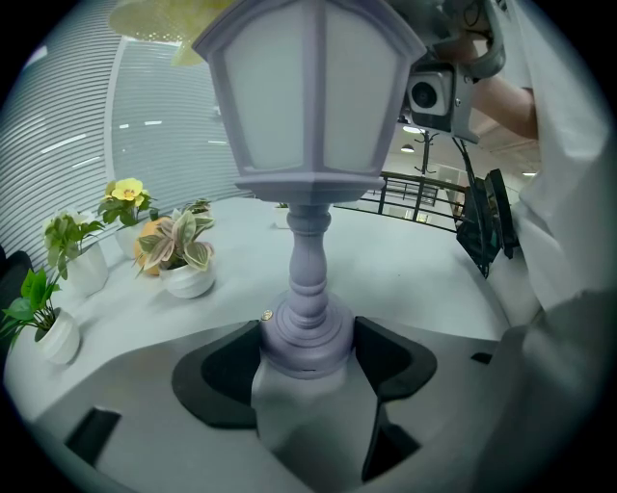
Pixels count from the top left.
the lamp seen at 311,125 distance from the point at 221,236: 30.7 centimeters
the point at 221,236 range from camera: 28.2 centimeters
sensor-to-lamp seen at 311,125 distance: 3.8 centimeters
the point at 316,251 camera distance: 7.5 centimeters
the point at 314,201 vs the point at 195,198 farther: the point at 195,198
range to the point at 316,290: 8.2 centimeters
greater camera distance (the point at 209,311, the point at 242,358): the point at 209,311
